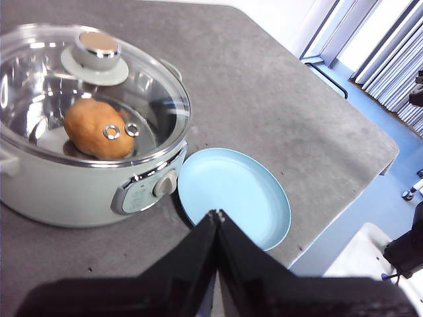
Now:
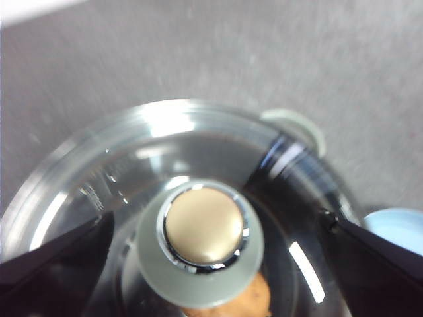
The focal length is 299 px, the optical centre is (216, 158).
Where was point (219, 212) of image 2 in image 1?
[107, 44]
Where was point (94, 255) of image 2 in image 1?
on the gripper
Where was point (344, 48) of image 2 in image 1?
[225, 73]
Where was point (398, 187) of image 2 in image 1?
[239, 148]
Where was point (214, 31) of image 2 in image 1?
[137, 39]
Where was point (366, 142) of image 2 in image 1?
[225, 122]
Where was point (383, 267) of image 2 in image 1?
on the gripper
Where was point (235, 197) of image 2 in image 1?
[117, 44]
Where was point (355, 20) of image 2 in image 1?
[236, 62]
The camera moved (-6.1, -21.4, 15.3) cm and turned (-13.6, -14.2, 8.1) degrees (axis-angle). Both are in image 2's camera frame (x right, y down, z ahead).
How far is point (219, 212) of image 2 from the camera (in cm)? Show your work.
Same point in image 1: (107, 44)
Lens distortion: small
Without the rotation = (107, 44) rotated by (13.6, 14.2, -8.1) degrees = (157, -23)
Shift in y = -23 - 212 = -235 px
Pixels from centre = -23 - 158 = -181 px
Depth = (focal length * move down - pixels from centre * move ahead) / shift = (299 * (-21.4) - (-181) * 15.3) / (-235) = (-6398.6 - (-2769.3)) / (-235) = -3629.3 / (-235) = 15.4 cm
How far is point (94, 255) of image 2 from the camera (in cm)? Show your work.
Same point in image 1: it moves with the camera, so can't triangulate
Depth by eye: about 11.1 cm
